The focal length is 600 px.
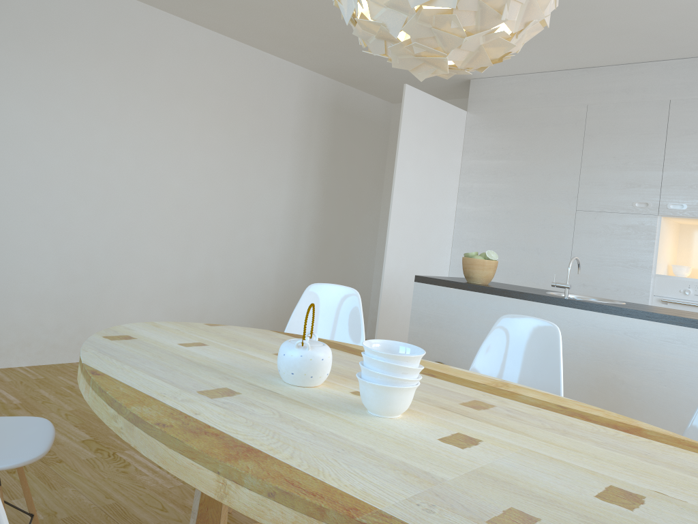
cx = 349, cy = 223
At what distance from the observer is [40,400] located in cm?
345

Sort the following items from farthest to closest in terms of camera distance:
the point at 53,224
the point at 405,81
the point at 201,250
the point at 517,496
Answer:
the point at 405,81, the point at 201,250, the point at 53,224, the point at 517,496

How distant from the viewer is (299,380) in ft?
5.11

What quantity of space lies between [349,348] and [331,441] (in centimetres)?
100

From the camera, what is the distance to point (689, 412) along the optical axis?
259 centimetres

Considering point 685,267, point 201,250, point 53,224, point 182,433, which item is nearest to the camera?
point 182,433

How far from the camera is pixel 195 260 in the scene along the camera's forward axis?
16.6ft

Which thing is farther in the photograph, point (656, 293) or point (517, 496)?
point (656, 293)

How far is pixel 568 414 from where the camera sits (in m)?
1.61

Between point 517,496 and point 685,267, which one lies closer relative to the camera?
point 517,496

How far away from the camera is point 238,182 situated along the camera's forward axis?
5.34m

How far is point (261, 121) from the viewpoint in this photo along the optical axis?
18.0 ft

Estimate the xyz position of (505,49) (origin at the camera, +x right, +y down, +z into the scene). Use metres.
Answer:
(0.40, -0.44, 1.53)

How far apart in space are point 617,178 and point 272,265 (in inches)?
121

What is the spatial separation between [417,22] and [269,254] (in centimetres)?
440

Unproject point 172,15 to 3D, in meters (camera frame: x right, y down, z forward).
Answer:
(-1.39, -1.64, 4.74)

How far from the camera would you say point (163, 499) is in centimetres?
241

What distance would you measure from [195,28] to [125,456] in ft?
11.2

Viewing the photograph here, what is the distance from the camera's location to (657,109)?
4.48 metres

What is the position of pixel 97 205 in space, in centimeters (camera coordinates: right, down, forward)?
(-184, -13, 440)

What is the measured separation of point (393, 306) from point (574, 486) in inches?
151

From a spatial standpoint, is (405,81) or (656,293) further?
(405,81)

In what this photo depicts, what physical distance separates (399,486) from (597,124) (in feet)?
14.3
